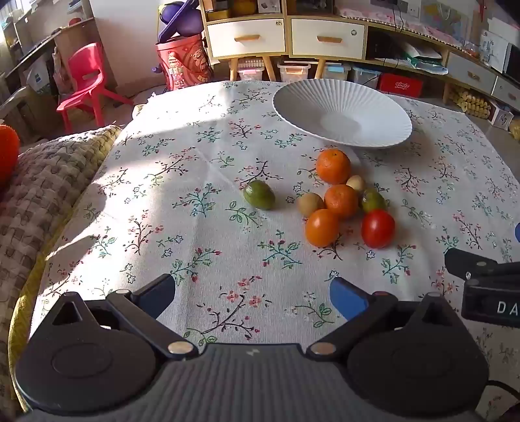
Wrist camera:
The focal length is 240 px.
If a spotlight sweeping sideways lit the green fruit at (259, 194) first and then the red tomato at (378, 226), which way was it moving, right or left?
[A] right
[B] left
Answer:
A
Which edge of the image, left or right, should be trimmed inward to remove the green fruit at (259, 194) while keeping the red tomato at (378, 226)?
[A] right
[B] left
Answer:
B
